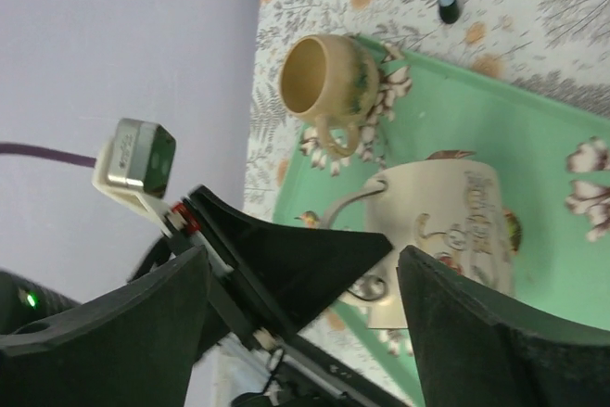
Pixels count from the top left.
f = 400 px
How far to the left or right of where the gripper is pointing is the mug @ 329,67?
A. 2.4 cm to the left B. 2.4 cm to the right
B. 2.4 cm to the right
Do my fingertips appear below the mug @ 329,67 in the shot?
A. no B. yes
B. yes
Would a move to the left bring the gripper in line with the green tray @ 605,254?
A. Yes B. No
B. No
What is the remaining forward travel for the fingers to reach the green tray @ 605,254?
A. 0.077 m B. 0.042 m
A. 0.077 m
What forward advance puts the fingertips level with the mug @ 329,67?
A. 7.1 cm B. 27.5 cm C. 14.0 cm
B. 27.5 cm
